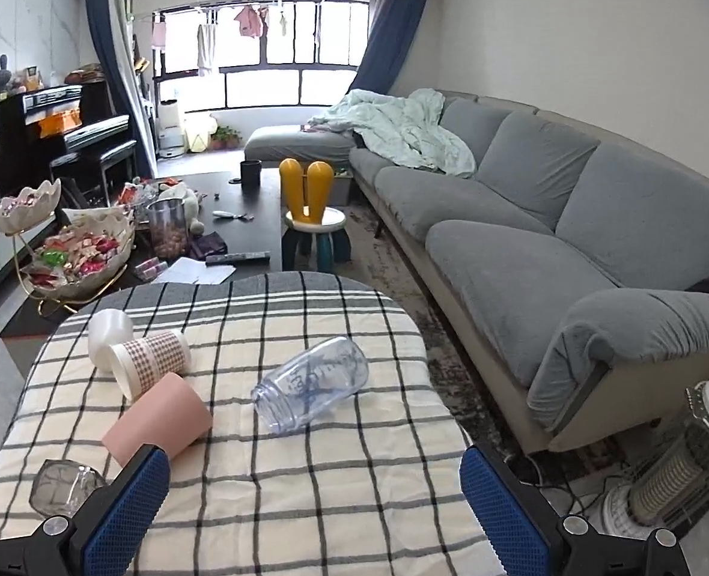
* **white cup pixel:** x=110, y=337
* **patterned paper cup position in the image:** x=151, y=361
* **the pink cup located at x=158, y=427 to the spot at pixel x=77, y=230 dist:** 0.752 m
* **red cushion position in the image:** Can't see any red cushion
* **point-to-point distance the spot at pixel x=122, y=498–the dark coffee table located at x=258, y=235:** 0.994 m
